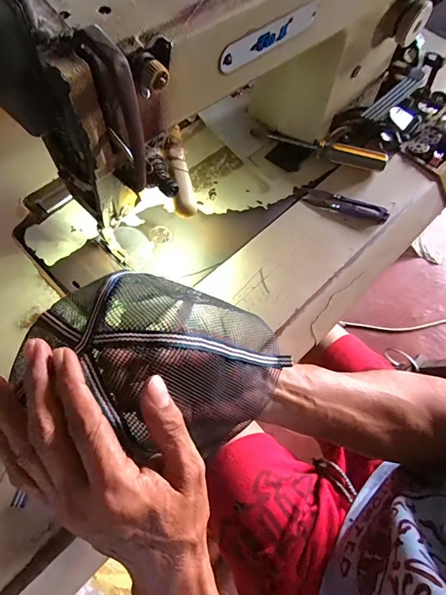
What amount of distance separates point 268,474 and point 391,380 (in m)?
0.18

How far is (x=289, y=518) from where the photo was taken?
1.375 feet

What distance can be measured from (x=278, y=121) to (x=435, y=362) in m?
0.81

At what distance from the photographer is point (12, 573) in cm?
28.4

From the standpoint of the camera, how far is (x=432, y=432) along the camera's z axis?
34.6cm

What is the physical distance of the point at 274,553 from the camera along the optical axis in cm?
39.9

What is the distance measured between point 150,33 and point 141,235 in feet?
0.72

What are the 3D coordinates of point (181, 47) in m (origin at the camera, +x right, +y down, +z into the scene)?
(-0.026, -0.155, 0.232)

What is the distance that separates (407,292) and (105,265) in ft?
3.84

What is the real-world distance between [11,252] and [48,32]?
0.25 m

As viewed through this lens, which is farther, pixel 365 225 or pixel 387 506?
pixel 365 225

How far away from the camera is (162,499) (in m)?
0.20

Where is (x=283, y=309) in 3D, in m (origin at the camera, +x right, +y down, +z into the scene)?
(0.063, 0.012, 0.385)

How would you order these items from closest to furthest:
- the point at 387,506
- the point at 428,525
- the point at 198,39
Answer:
the point at 198,39
the point at 428,525
the point at 387,506

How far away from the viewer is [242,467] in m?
0.43

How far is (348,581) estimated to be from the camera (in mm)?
354

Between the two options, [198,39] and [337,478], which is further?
[337,478]

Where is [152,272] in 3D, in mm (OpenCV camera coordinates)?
(-74, -27, 393)

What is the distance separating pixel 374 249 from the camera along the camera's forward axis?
0.43 meters

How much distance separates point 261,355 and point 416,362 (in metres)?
0.90

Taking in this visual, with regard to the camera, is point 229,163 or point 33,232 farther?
point 229,163

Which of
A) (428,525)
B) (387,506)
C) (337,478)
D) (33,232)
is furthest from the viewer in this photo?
(337,478)

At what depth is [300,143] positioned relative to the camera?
47.8 cm
